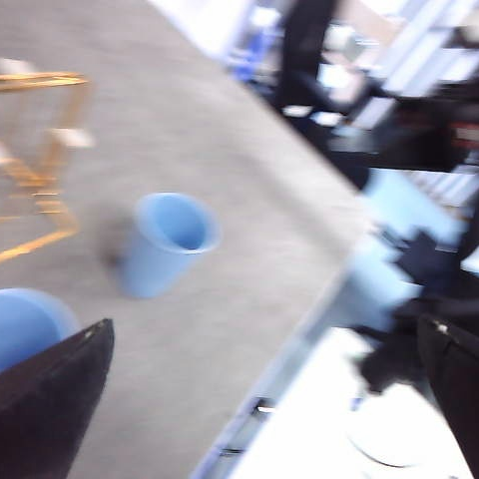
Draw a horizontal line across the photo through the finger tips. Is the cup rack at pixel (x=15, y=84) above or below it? Above.
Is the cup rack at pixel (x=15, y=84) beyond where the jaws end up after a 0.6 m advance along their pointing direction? No.
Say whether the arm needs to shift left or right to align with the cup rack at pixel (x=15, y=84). left
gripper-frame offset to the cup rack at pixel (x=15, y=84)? Left 0.209 m; up 0.061 m; forward 0.286 m.
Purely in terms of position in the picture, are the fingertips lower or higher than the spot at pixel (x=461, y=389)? Higher.
